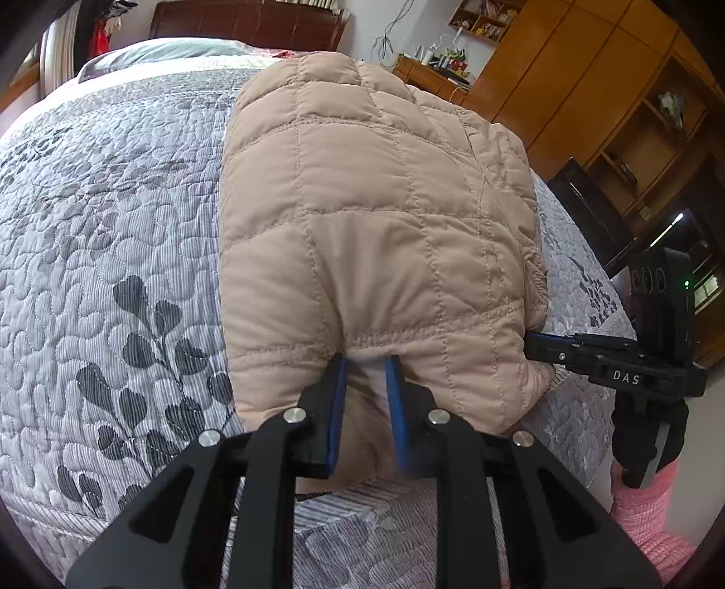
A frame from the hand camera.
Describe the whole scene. In a bedroom, a beige quilted item lies on a bed with a grey, leaf-patterned cover, and black gripper jaws reach in from the bottom. At the right, a gloved hand in a pink sleeve holds another black gripper marked DAS against the beige item. Wooden cabinets and shelves stand in the background.
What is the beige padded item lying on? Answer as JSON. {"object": "beige padded item", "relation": "on", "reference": "bed"}
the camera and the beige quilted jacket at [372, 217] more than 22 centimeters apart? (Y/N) N
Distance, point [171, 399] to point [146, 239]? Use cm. 11.9 centimeters
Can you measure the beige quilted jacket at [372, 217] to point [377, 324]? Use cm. 4.4 centimeters
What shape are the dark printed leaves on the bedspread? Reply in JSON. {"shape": "oval"}
